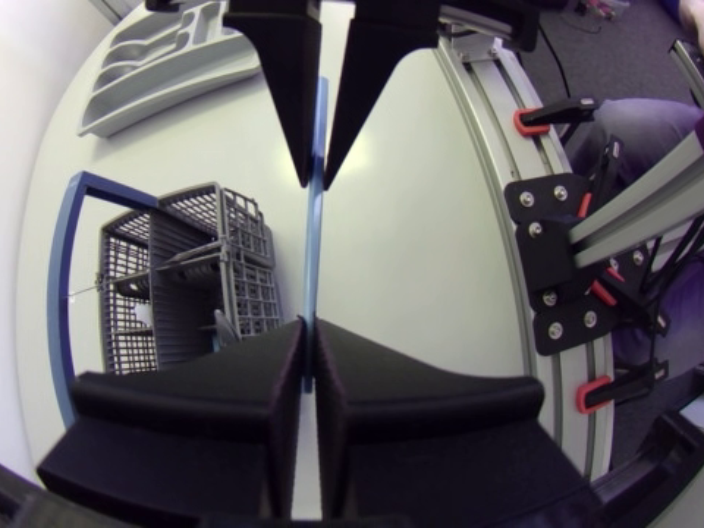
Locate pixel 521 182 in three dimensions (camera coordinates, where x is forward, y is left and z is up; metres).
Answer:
(0.278, -0.161, 0.072)

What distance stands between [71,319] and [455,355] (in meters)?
0.556

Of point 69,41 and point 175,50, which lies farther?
point 69,41

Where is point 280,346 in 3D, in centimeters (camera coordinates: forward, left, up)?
(7.6, 1.7, -2.0)

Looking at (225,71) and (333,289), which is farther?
(225,71)

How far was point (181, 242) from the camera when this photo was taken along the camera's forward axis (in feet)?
0.941

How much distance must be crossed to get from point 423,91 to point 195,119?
31.9cm

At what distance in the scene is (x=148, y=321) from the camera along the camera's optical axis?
0.242m

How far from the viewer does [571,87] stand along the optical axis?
1052 millimetres

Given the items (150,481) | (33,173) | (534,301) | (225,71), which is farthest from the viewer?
(33,173)

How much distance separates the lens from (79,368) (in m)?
0.373

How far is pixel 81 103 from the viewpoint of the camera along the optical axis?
497 mm

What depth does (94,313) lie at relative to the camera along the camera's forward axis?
38.4cm

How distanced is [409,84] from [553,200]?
22.2cm

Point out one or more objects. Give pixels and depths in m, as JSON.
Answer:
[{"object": "grey basket", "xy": [182, 279], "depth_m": 0.269}, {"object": "grey organizer", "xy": [153, 66], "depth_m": 0.394}]

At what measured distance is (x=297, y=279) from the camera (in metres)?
0.345

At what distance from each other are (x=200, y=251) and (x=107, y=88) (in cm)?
44.1

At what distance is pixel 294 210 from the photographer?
359 mm
